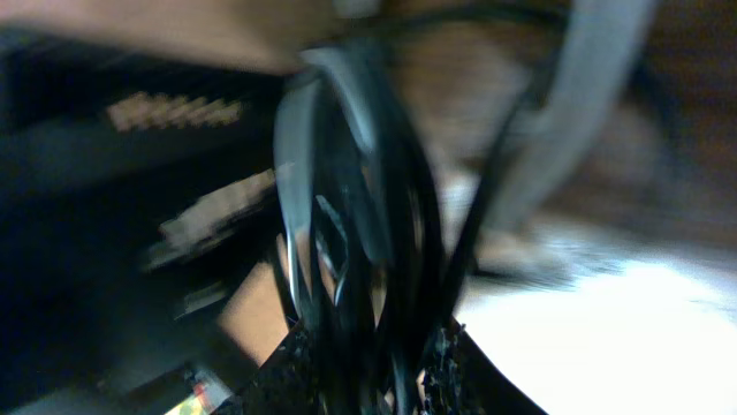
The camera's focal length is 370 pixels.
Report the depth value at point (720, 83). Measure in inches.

Its depth is about 2.9 in.

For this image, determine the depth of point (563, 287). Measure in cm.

Point (563, 287) sits about 11.0 cm away.

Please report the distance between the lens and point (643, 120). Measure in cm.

About 8.4 cm from the camera.

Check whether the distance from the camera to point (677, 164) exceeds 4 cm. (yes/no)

yes

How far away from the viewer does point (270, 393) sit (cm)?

Maybe 5.7 cm.

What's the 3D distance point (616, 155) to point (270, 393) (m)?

Close to 0.091 m.

